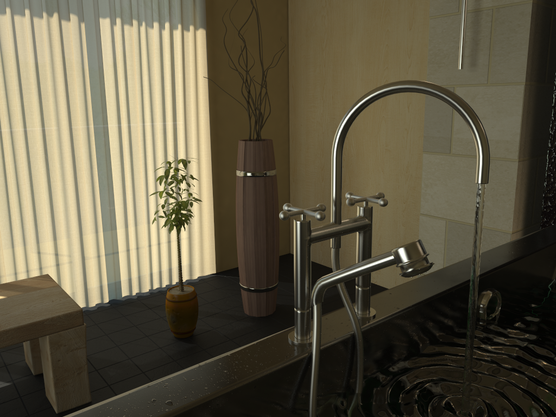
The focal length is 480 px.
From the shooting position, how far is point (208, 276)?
131 inches

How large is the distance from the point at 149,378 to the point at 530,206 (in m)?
1.84

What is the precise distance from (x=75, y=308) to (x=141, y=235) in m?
1.09

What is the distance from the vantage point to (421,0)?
2.60 metres

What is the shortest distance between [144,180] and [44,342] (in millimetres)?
1256

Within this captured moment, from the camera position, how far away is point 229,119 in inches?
128

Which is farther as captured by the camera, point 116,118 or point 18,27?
point 116,118

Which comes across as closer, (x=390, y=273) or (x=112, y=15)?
(x=112, y=15)

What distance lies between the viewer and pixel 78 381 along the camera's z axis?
1894 millimetres

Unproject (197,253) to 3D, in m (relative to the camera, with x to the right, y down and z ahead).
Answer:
(-0.54, 0.35, 3.23)

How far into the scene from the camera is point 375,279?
313 centimetres

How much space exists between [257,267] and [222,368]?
1812 millimetres

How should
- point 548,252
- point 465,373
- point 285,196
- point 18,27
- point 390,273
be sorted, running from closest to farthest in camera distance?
point 465,373 → point 548,252 → point 18,27 → point 390,273 → point 285,196

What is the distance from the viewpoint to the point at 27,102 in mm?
2439

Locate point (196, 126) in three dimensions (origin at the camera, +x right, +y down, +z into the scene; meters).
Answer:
(-0.52, -0.48, 3.08)

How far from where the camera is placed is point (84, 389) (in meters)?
1.91

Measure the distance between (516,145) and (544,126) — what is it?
0.23 metres

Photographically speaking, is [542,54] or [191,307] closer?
[542,54]

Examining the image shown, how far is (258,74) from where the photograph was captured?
3351 millimetres

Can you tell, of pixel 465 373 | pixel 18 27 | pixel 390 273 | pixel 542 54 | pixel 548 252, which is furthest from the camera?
pixel 390 273

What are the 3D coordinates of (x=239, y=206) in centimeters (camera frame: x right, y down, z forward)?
(-20, 3, 258)

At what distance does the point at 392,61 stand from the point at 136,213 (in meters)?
1.76

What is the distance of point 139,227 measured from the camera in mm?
2918
